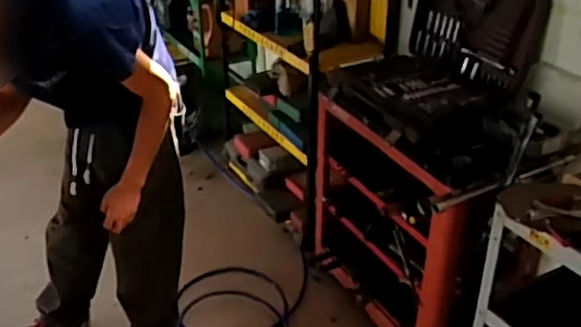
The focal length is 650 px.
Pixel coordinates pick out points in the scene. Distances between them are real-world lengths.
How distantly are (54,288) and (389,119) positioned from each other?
111.7 cm

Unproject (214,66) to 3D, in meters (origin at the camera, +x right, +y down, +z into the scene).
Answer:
(-0.329, -0.417, 2.779)

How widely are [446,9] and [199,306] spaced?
1.201 m

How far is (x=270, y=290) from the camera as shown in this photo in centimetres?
212.1

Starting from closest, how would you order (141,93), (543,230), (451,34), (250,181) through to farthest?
1. (543,230)
2. (141,93)
3. (451,34)
4. (250,181)

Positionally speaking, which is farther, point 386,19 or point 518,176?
point 386,19

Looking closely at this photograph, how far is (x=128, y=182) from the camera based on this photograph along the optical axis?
1596 mm

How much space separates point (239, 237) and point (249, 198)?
0.209 meters

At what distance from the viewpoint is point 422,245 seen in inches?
67.24

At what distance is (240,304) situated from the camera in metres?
2.105

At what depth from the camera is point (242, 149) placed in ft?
8.670

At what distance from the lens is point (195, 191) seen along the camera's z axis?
2.751m

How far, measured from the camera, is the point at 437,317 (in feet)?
5.794

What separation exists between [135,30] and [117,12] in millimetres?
73

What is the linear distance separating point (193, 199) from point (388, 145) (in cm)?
133.1

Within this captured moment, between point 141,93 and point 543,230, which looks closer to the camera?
point 543,230

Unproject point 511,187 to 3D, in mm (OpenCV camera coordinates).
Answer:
(497, 55, 1477)

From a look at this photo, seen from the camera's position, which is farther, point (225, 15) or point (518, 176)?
point (225, 15)

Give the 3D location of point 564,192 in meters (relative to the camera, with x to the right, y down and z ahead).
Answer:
(0.588, 0.062, 1.418)

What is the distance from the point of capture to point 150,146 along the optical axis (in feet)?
5.146

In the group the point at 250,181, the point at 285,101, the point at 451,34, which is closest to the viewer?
the point at 451,34

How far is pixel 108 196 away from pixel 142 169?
11.8 centimetres

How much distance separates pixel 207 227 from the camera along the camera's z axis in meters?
2.790
